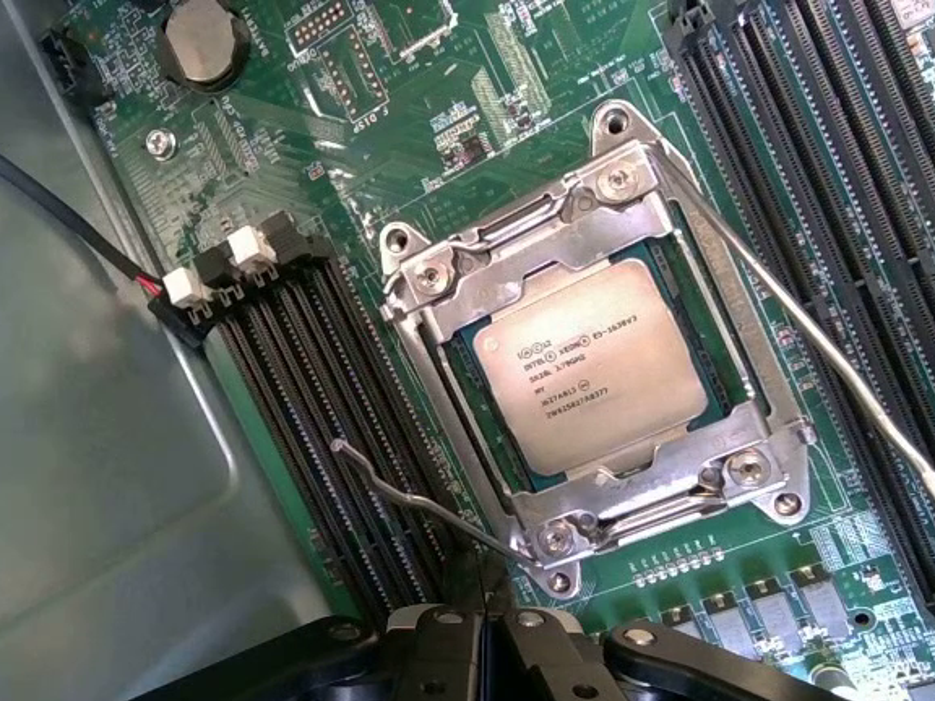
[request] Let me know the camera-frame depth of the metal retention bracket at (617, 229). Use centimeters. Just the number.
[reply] 13.8
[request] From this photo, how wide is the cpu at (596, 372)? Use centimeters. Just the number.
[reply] 4.3
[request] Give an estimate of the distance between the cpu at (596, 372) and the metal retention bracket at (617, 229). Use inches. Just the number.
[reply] 1.2
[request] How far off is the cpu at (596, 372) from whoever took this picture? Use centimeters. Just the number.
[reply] 14.3
